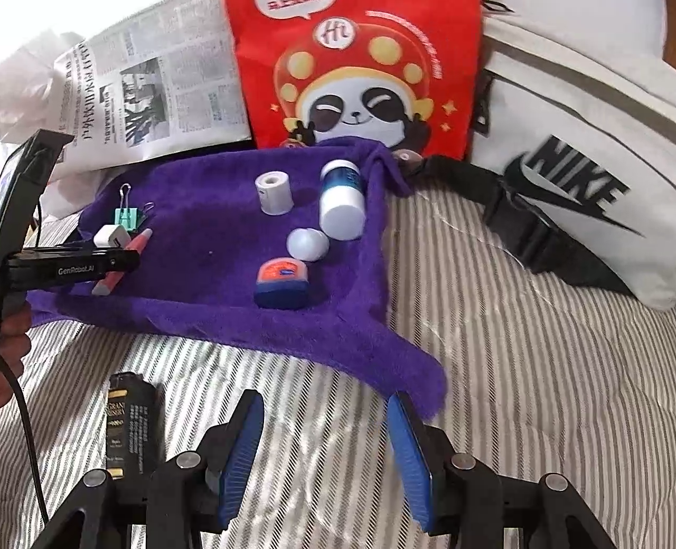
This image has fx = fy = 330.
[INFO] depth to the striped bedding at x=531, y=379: 0.173m
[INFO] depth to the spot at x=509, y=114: 0.241m
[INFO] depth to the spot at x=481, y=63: 0.234m
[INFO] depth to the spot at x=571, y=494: 0.052m
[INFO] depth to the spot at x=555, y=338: 0.191m
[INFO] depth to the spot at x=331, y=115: 0.294m
